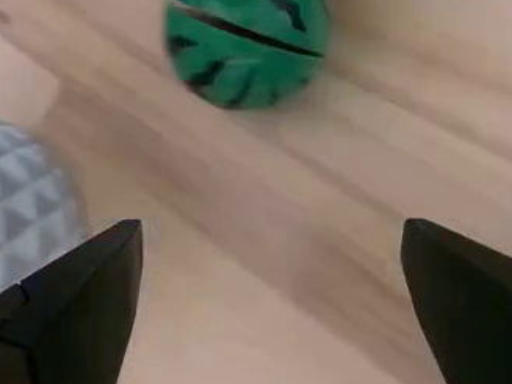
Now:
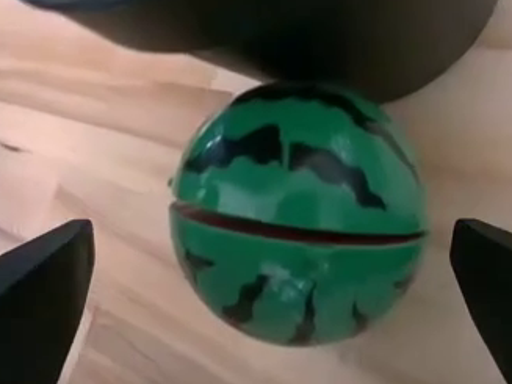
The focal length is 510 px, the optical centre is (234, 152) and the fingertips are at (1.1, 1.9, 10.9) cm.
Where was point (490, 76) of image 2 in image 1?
out of view
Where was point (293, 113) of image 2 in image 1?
out of view
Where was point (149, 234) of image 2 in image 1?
[120, 26]
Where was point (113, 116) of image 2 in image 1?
out of view
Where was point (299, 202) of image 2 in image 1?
[258, 17]
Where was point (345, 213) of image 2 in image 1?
[283, 30]
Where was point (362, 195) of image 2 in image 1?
[295, 21]
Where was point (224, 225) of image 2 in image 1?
[207, 21]
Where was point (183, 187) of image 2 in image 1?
out of view
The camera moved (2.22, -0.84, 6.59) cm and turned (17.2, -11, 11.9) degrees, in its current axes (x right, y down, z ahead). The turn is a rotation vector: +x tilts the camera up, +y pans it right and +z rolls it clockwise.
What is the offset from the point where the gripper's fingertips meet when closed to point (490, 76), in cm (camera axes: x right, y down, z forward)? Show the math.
In image 1: out of view, so can't triangulate
Depth ≈ 14.5 cm
Right of the camera = (x - centre x) · depth / focal length = (490 - 234) · 14.5 / 510 = 7.3 cm
Down from the camera = (y - centre y) · depth / focal length = (76 - 152) · 14.5 / 510 = -2.2 cm
From the fingertips = (right, down, depth) - fingertips = (7.3, -2.2, 14.5) - (1.1, 1.9, 10.9) = (6.2, -4.1, 3.6) cm
Would the fingertips close on that exact spot? no
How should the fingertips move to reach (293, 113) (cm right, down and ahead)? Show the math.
In image 1: out of view, so can't triangulate
Depth ≈ 11.0 cm
Right of the camera = (x - centre x) · depth / focal length = (293 - 234) · 11.0 / 510 = 1.3 cm
Down from the camera = (y - centre y) · depth / focal length = (113 - 152) · 11.0 / 510 = -0.8 cm
From the fingertips = (right, down, depth) - fingertips = (1.3, -0.8, 11.0) - (1.1, 1.9, 10.9) = (0.2, -2.7, 0.1) cm
Would the fingertips close on that exact spot? no
